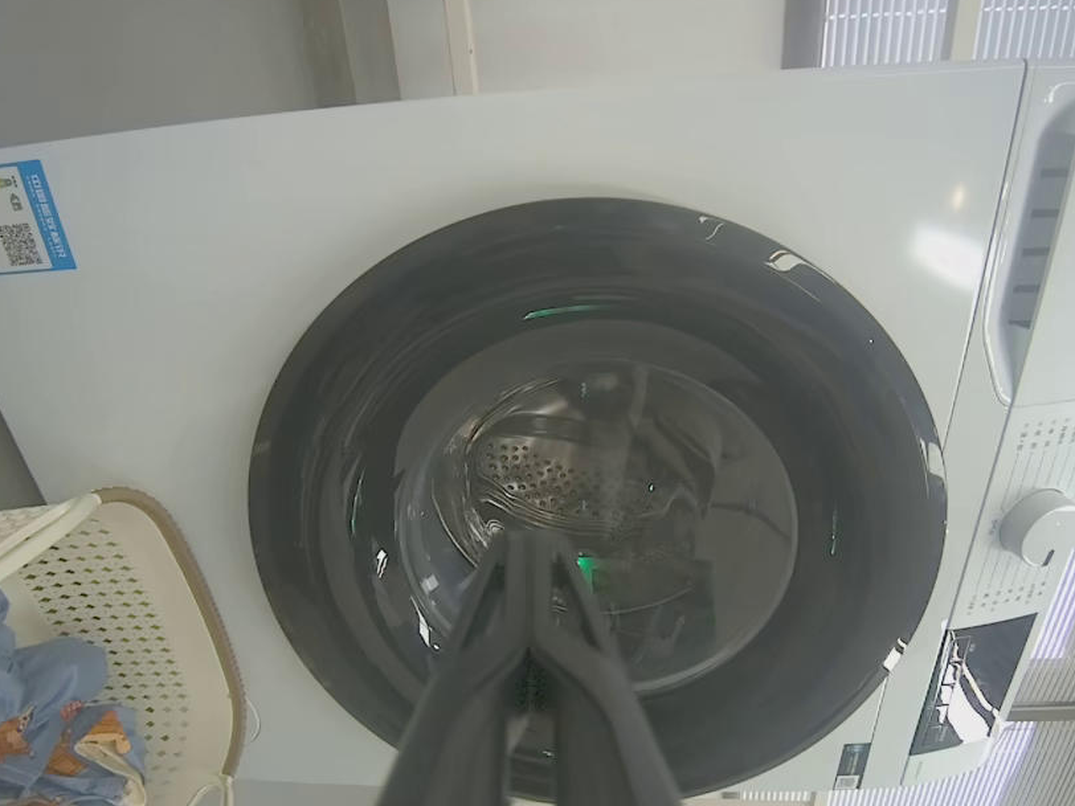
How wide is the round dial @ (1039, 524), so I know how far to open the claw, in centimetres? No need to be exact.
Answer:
5
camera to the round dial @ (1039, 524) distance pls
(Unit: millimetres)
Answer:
459
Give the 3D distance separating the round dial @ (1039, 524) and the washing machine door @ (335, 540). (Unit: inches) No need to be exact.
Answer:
20
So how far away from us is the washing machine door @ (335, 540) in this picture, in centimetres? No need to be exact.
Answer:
47
